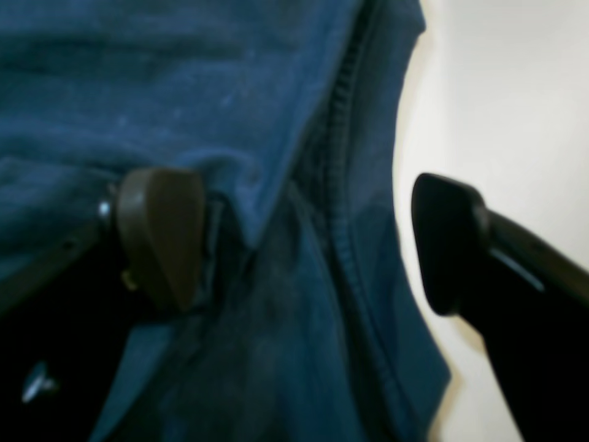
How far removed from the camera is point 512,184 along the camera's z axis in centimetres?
12.0

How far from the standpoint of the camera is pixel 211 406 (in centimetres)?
8.8

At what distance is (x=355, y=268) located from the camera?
9.1 centimetres

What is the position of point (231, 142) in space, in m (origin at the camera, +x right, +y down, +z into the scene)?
(-0.017, -0.022, 0.094)

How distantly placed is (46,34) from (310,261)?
94 mm

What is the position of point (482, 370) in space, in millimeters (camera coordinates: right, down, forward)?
(62, 50, 109)

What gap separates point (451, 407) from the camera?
0.105 metres

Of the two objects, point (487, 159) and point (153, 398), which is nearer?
point (153, 398)

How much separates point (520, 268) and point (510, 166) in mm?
78

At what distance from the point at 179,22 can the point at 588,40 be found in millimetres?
157

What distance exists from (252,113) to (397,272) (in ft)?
0.200

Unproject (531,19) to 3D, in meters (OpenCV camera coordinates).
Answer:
(0.096, -0.082, 0.132)

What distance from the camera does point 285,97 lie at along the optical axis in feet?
0.315

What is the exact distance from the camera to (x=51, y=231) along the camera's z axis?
9.1 centimetres

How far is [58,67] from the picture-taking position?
9.5 cm

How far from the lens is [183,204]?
0.080 metres

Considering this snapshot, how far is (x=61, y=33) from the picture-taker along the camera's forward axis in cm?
9.3

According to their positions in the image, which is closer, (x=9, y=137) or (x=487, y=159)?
(x=9, y=137)

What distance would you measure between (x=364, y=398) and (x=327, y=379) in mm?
12

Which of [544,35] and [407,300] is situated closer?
[407,300]
